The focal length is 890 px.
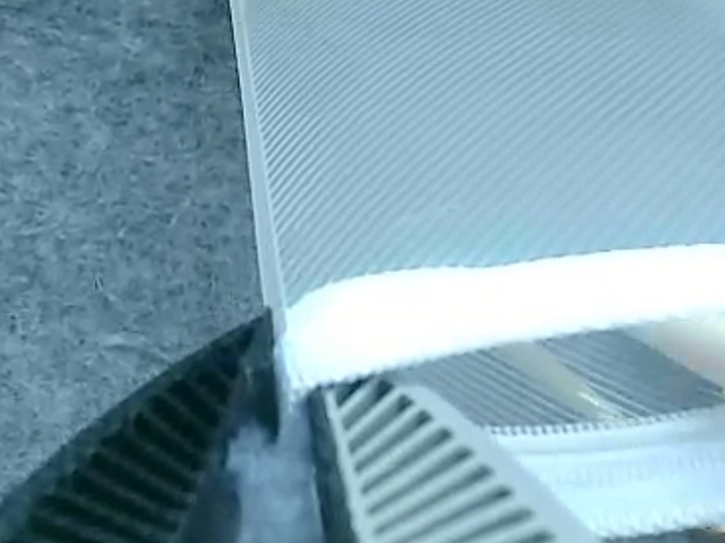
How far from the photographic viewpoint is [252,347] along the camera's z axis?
4.93 inches

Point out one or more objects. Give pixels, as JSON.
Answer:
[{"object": "white mesh pouch", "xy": [523, 72]}]

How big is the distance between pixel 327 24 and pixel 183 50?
0.050 m

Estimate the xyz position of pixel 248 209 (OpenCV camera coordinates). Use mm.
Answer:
(-36, -20, 279)

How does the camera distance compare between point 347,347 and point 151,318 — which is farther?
point 151,318

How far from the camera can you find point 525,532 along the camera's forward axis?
0.090m

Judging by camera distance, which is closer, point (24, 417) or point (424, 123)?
point (424, 123)

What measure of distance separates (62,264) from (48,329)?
0.021 metres

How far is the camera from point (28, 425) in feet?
0.930

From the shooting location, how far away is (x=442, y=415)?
0.108m

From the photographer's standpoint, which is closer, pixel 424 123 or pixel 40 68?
pixel 424 123

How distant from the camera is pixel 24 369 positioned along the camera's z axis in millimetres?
282

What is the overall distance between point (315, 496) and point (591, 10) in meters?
0.182

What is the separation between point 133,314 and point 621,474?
0.613ft

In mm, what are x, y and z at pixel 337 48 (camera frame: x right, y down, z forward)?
(-7, -64, 253)

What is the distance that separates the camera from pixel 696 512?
127mm

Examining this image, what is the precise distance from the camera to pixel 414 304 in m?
0.121

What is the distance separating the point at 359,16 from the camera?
25.7 cm
